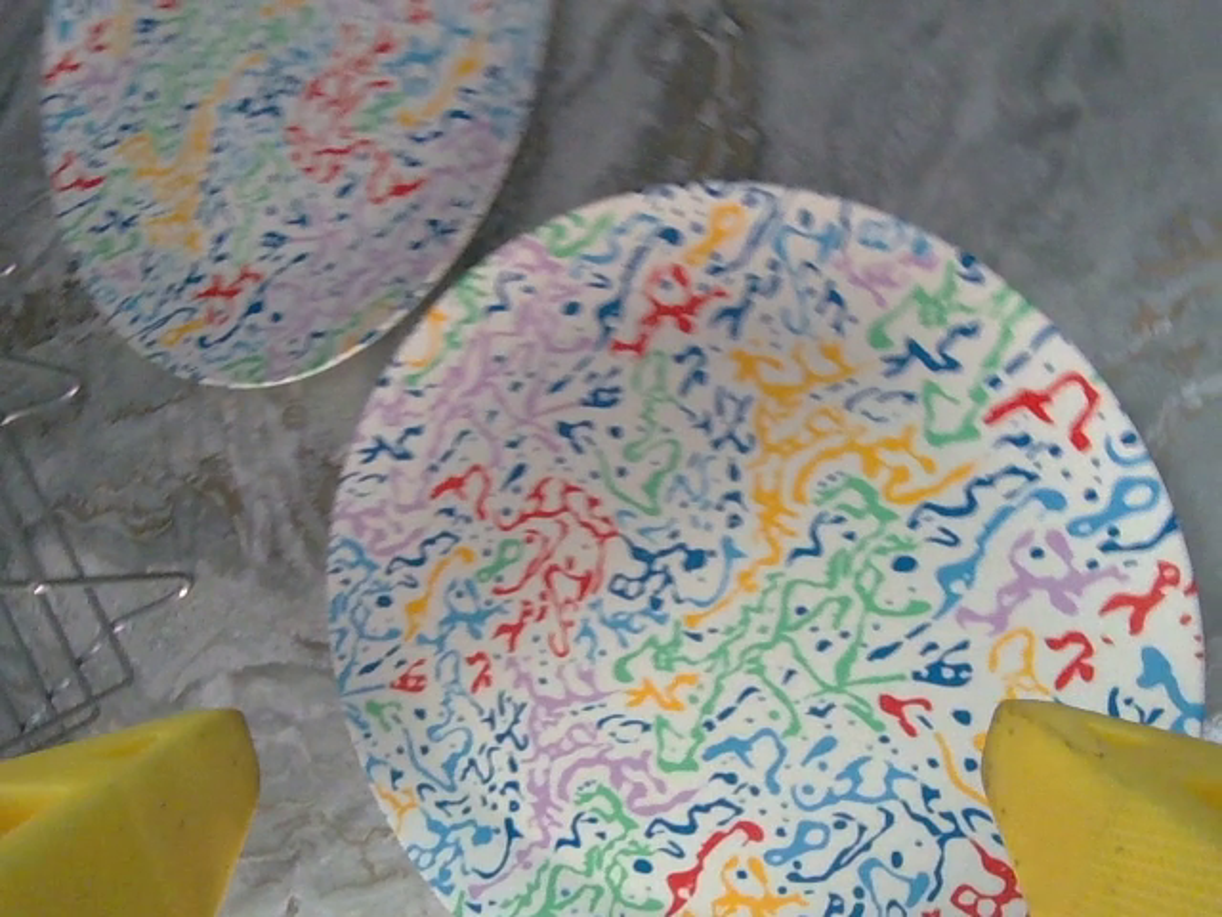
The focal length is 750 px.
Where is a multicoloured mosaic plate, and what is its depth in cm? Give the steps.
Location: (732, 488)
Edges: (331, 551), (1184, 551)
Apparent size = 1184 − 331 = 853 px
Physical size ≈ 24.9 cm
Distance = focal length × physical size ÷ apparent size = 750 × 24.9 ÷ 853 = 21.9 cm
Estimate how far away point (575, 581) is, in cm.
23.6
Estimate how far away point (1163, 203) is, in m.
0.176
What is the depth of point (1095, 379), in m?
0.170
